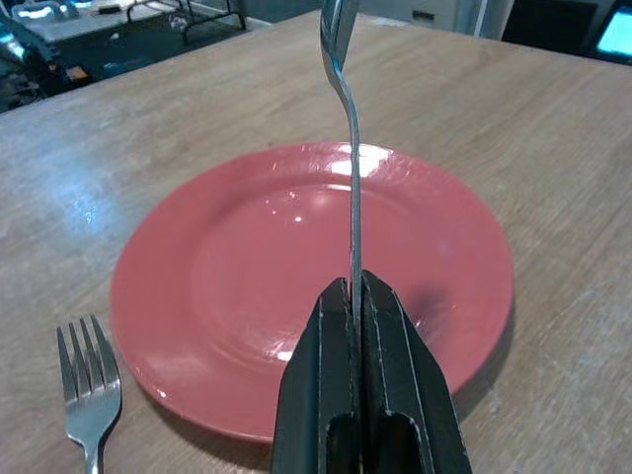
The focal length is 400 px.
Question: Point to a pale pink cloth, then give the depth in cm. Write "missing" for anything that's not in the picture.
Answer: missing

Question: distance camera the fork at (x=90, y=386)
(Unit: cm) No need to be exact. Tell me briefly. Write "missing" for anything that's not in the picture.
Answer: 20cm.

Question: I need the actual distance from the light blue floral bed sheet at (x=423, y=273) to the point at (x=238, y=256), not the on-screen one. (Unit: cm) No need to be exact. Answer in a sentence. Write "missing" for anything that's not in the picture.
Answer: missing

